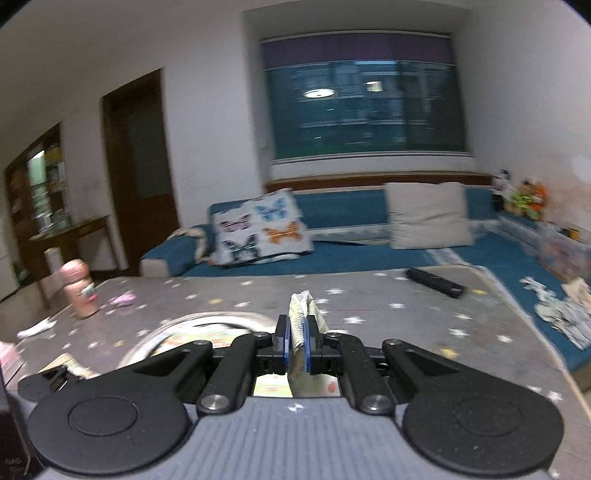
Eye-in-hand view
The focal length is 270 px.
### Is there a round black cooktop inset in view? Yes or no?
no

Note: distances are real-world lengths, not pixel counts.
### For the log: distance between the point at (365, 174) and the point at (346, 268)? No need to be exact.
1.0 m

### Estimate how far the point at (108, 191) lies from the point at (290, 174) in the physical scene. No need to be exact.
1.9 m

